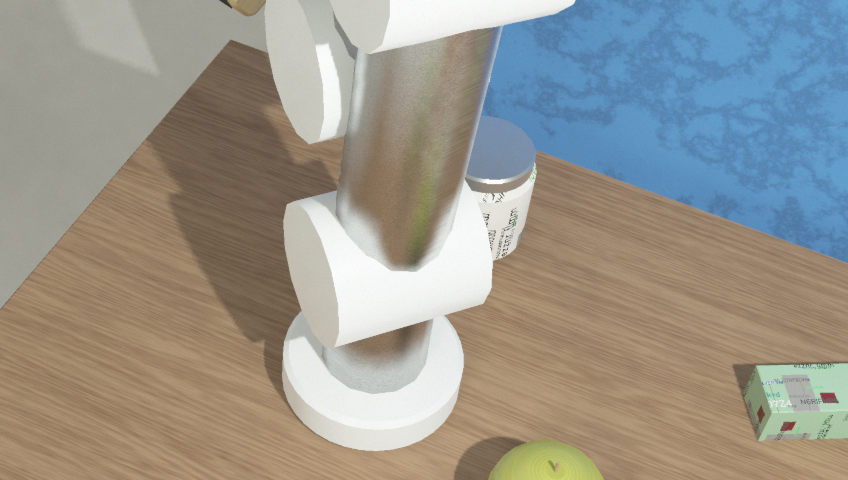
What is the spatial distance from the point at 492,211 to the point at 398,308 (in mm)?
205

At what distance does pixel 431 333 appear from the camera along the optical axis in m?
1.026

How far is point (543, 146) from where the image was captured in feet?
4.574

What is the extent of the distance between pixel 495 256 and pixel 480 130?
10.5 centimetres

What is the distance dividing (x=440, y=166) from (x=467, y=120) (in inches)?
1.38

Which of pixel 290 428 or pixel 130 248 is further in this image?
pixel 130 248

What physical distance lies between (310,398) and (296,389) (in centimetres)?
1.4

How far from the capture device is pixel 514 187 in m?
1.067

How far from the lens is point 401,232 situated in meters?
0.849

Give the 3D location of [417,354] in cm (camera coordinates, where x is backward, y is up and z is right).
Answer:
(-97.0, -8.1, -0.5)

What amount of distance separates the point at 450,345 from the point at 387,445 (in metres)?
0.090

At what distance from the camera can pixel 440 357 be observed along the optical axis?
3.320 feet

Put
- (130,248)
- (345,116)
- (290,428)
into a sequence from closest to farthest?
1. (345,116)
2. (290,428)
3. (130,248)

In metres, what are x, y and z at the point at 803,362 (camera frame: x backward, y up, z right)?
(-1.089, -0.097, 0.301)

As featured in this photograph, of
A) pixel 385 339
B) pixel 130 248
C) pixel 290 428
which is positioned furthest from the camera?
pixel 130 248

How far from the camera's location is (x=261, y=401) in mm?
1012

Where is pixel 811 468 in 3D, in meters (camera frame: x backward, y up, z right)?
(-1.021, -0.170, 0.288)

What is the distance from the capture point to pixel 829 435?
3.402 feet

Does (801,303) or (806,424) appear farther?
(801,303)

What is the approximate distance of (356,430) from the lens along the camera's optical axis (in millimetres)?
971

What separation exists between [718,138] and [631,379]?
13.21 inches

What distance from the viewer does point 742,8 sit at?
1.194m
